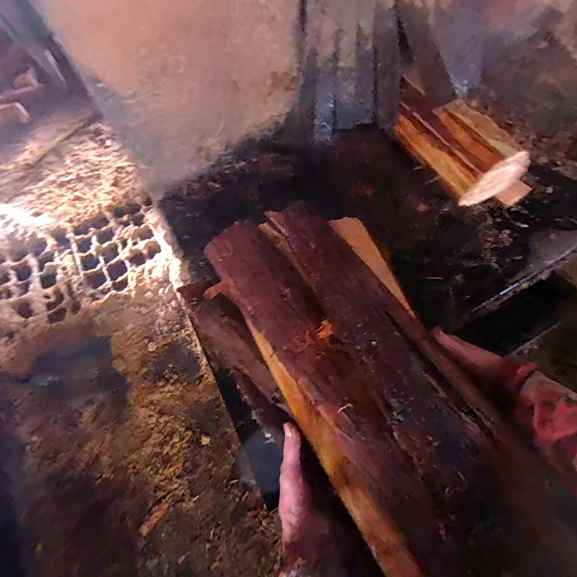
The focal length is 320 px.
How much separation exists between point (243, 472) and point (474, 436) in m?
1.01

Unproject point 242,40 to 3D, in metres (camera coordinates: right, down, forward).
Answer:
(-0.075, -0.408, 0.520)

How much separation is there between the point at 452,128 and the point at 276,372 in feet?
1.72

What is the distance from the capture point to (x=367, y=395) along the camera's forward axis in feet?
1.26

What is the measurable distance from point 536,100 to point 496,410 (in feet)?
2.37

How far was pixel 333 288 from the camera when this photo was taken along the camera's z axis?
0.44 m

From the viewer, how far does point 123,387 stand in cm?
127.8

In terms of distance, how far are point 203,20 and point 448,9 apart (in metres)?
0.48

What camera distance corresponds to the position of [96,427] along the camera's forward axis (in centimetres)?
119.8

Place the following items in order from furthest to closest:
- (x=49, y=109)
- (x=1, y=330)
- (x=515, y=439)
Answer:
1. (x=49, y=109)
2. (x=1, y=330)
3. (x=515, y=439)

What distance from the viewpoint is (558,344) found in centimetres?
122.7

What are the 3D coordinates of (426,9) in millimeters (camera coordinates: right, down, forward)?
(254, -515, 585)

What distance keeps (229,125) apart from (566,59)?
0.78 metres

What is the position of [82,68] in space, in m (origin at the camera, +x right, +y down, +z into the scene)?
(-0.292, -0.310, 0.448)

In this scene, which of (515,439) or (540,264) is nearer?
(515,439)

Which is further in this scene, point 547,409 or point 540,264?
point 540,264

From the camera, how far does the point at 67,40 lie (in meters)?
0.42

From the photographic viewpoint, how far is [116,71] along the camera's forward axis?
0.47 m

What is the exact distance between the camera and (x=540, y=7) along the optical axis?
0.77 meters

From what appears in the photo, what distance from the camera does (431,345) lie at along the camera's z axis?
435mm

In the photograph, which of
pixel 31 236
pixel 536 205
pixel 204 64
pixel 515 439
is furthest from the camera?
pixel 31 236

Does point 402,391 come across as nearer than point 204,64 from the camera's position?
Yes

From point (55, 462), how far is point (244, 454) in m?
0.67
